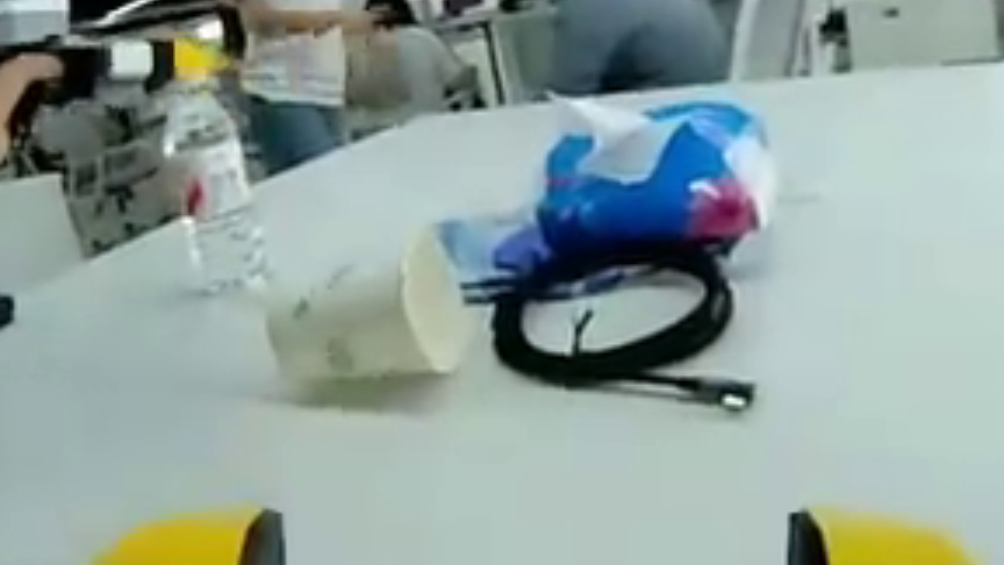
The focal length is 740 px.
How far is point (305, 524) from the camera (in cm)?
25.3
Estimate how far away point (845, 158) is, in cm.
60.2
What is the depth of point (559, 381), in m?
0.333
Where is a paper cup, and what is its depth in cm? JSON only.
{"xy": [378, 319], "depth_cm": 32.0}
